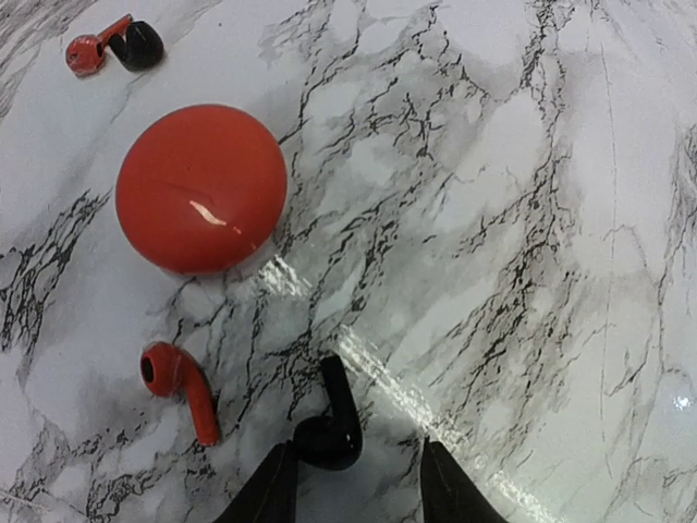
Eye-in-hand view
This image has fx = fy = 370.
The separation between the fingertips and the black earbud seen at x=142, y=51 measures 0.155 meters.
Right now, the red earbud seen at x=170, y=369 is 0.056 meters from the gripper tips.
